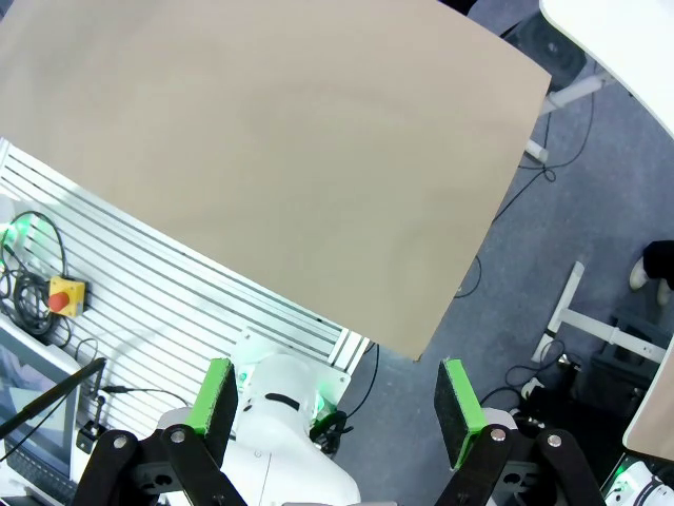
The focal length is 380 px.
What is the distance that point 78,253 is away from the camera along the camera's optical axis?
709 millimetres

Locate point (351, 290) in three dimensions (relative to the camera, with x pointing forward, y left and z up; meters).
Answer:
(0.610, -0.020, -0.046)

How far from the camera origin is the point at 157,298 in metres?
0.730

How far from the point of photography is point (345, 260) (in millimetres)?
605

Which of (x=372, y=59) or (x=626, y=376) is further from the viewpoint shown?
(x=626, y=376)

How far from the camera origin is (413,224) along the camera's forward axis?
1.985 feet

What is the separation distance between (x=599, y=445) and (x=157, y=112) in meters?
1.573

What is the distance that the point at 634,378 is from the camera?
1521 millimetres

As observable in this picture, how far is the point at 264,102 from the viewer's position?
0.572 meters

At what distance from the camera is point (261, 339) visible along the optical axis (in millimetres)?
743

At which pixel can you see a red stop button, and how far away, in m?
[61, 297], 0.630 m

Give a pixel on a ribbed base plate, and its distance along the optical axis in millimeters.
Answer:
(158, 284), 727 millimeters

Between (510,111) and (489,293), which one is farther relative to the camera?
(489,293)

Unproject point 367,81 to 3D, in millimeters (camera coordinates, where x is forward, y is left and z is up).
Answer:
(577, -46, 294)

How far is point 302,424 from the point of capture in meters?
0.545

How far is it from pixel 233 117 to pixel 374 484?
1.721 m

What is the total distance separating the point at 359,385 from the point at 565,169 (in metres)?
1.348

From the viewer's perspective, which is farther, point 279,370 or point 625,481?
point 625,481

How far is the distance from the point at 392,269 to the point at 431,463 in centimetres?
145.0
